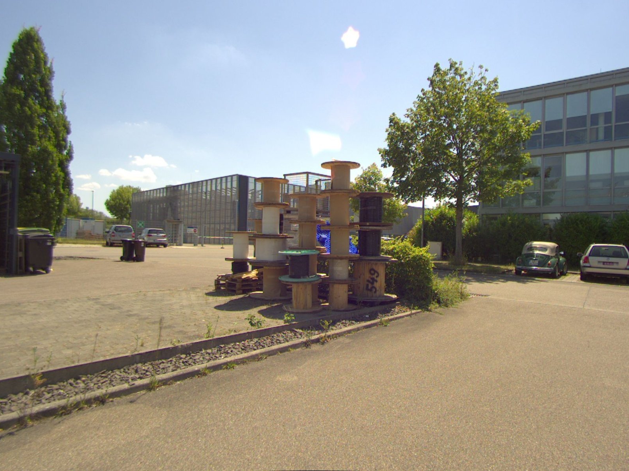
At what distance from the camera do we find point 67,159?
17094mm

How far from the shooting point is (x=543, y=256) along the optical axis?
53.1 ft

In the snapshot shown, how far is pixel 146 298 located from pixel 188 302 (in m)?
0.96

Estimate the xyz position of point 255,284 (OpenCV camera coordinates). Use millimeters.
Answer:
(-1470, 1183, 9641)

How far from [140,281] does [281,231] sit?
13.4 feet

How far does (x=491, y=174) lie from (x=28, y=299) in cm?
1830

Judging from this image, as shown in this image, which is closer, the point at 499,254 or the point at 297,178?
the point at 297,178

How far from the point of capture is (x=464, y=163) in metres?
19.8

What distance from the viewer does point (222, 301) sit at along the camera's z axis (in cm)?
789

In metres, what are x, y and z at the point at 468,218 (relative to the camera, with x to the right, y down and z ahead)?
(9.47, -0.98, 23.75)

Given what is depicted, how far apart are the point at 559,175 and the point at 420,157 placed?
1160cm

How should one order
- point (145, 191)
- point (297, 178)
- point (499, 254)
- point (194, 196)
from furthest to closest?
point (145, 191), point (194, 196), point (499, 254), point (297, 178)

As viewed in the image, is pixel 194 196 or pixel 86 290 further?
pixel 194 196

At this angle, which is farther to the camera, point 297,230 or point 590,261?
point 590,261

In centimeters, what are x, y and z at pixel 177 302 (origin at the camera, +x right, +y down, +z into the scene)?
(-272, 128, 769)

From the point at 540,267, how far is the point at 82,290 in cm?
1631

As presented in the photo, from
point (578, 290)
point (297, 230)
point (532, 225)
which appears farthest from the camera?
point (532, 225)

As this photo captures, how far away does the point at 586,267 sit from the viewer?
15.1m

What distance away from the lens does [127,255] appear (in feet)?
55.6

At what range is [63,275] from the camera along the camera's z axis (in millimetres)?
11176

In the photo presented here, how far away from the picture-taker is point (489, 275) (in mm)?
15087

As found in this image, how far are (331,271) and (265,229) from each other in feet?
6.30

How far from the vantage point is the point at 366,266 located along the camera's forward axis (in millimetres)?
8221
